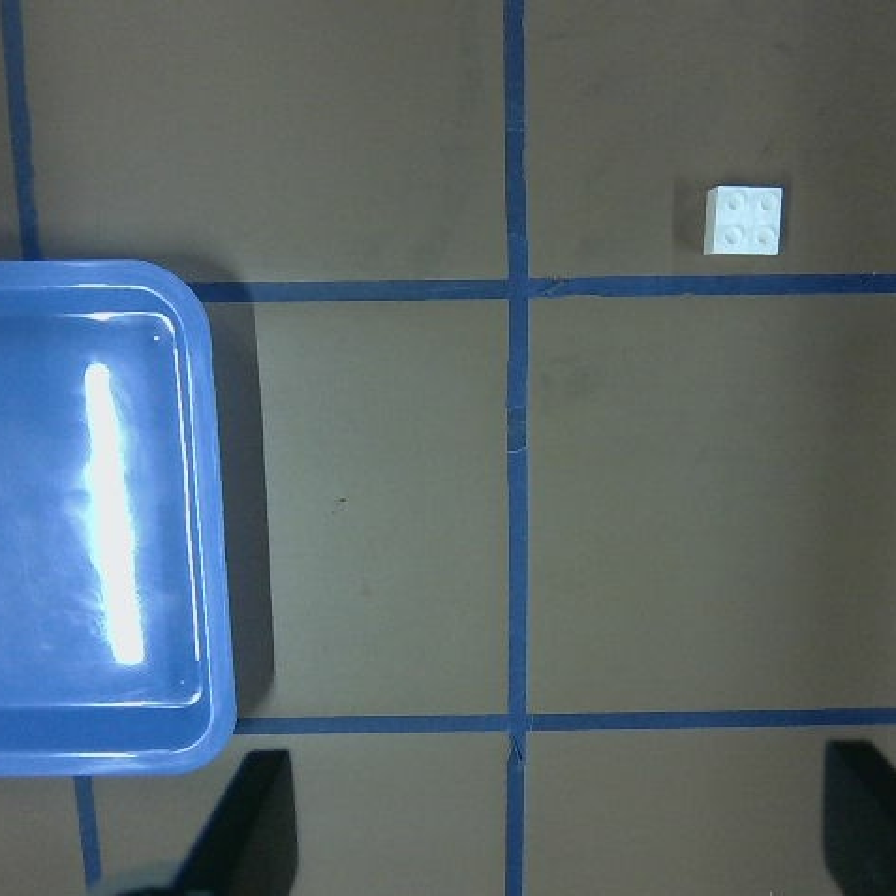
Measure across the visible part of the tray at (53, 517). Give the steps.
Physical size ≈ 26.4 cm
Edge pixels: (60, 262), (60, 774)
Apparent size = 774 − 262 = 512 px
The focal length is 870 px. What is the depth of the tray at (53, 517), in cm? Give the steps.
Depth = focal length × physical size ÷ apparent size = 870 × 26.4 ÷ 512 = 44.9 cm
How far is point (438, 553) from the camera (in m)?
0.470
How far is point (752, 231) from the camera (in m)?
0.422
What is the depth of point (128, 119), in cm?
42.7
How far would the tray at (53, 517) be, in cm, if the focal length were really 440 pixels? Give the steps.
Depth = focal length × physical size ÷ apparent size = 440 × 26.4 ÷ 512 = 22.7 cm
